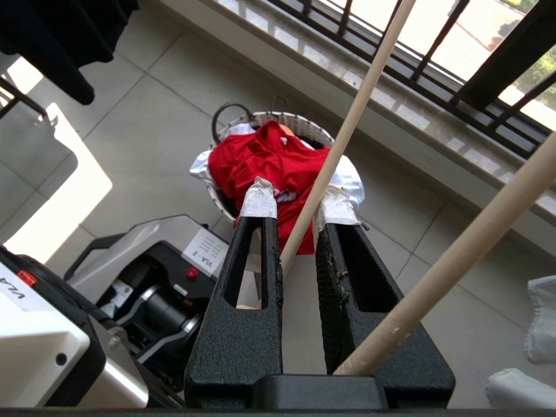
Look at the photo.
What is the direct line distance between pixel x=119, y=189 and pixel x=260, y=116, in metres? I'd say 0.617 metres.
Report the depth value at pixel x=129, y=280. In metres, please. It's about 1.027 metres away.
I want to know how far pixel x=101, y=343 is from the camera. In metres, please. Close to 0.392 metres.
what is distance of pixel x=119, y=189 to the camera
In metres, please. 1.318 metres from the camera.
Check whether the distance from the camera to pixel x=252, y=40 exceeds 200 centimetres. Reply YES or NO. NO.
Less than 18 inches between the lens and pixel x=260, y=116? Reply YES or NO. NO.
